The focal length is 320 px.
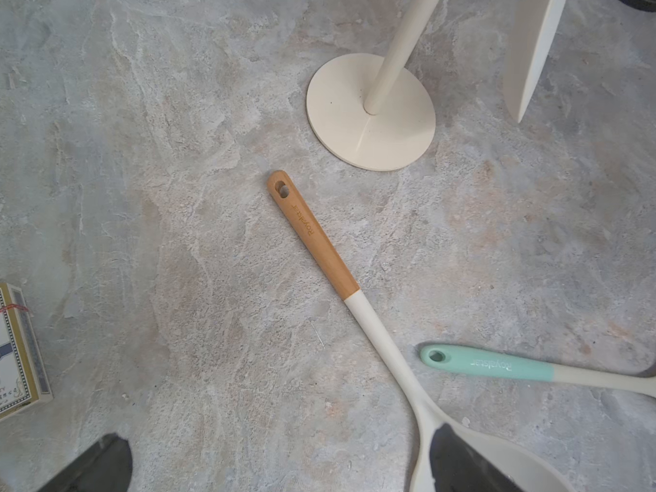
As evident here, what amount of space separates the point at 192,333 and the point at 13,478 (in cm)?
14.4

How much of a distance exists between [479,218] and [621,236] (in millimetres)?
155

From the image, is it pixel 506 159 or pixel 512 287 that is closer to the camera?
pixel 512 287

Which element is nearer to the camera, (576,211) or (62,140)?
(62,140)

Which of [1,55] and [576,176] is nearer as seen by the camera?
[1,55]

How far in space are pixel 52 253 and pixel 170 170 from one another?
11.6cm

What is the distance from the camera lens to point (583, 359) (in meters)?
0.322

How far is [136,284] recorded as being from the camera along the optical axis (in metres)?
0.243

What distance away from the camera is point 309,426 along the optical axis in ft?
0.798

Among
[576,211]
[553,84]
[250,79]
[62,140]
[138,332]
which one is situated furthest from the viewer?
[553,84]

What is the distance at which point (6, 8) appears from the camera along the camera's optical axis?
0.299m

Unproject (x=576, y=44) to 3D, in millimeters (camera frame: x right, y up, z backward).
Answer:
(305, 235, -469)

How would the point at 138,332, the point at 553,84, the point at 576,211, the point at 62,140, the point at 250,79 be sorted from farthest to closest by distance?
the point at 553,84, the point at 576,211, the point at 250,79, the point at 62,140, the point at 138,332

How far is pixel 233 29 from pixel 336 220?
0.235 meters

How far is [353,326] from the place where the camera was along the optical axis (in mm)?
278

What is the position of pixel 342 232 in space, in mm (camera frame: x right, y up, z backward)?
(11, 11, -305)

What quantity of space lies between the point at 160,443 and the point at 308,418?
0.109 metres

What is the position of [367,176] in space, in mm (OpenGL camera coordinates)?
(35, 63, -332)

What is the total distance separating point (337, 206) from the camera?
1.026ft

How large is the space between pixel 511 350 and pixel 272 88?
326 millimetres

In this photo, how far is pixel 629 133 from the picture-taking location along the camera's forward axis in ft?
1.429

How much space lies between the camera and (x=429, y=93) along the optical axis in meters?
0.387

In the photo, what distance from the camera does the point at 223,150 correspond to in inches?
11.93
